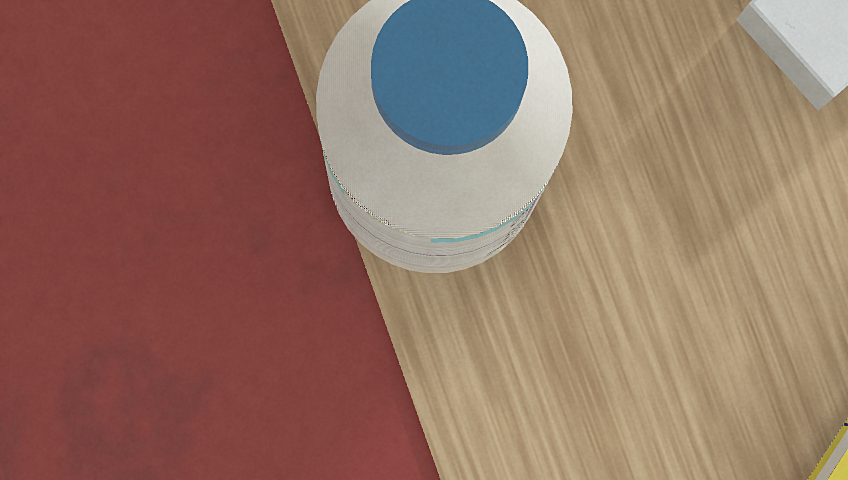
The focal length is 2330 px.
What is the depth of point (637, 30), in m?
0.588
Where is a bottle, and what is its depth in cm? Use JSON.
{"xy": [441, 127], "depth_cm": 44.1}
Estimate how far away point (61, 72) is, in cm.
58.6
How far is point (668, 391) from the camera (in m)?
0.579
